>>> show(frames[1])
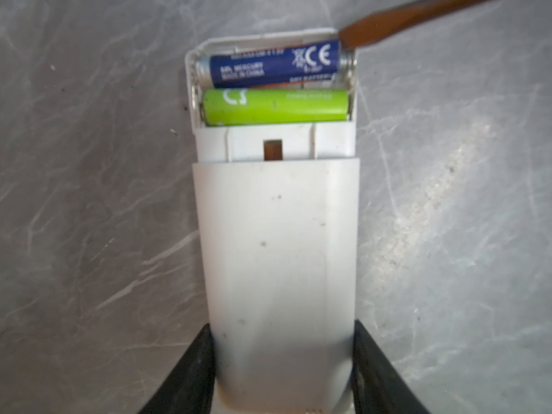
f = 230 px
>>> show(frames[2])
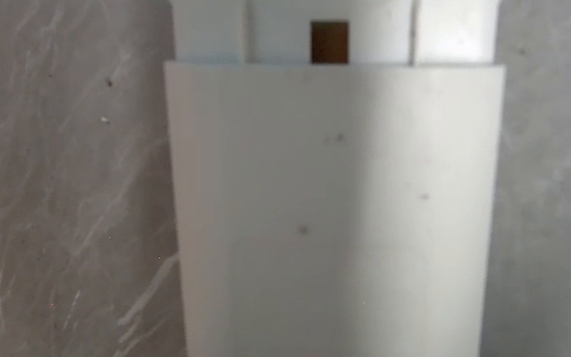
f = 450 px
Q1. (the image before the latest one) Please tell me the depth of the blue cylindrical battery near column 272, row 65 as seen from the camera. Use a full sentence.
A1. The scene depth at the blue cylindrical battery near column 272, row 65 is 0.068 meters.

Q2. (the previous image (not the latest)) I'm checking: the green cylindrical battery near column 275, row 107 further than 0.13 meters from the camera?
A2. no

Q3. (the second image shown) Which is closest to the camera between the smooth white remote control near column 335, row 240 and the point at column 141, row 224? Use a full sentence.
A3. In the comparison between the smooth white remote control near column 335, row 240 and the point at column 141, row 224, the closer to the camera is the smooth white remote control near column 335, row 240.

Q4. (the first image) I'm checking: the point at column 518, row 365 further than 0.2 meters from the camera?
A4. no

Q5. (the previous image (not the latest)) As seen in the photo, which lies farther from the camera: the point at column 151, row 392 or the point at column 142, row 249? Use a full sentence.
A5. Out of the point at column 151, row 392 and the point at column 142, row 249, the one further from the camera is the point at column 151, row 392.

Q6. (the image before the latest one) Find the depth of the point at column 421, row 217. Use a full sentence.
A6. The point at column 421, row 217 lies at roughly 0.084 meters from the camera.

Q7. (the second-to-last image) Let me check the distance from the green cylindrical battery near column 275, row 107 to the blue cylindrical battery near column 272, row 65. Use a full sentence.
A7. Measured in 3D, the distance from the green cylindrical battery near column 275, row 107 to the blue cylindrical battery near column 272, row 65 is 0.012 meters.

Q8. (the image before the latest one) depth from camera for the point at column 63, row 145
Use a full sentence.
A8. The scene depth at the point at column 63, row 145 is 0.100 meters.

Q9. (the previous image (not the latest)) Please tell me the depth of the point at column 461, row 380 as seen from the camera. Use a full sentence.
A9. The point at column 461, row 380 sits 0.099 meters from the camera.

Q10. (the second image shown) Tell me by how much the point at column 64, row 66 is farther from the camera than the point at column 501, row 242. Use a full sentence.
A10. How much farther the point at column 64, row 66 is than the point at column 501, row 242 from the camera: 0.043 meters.

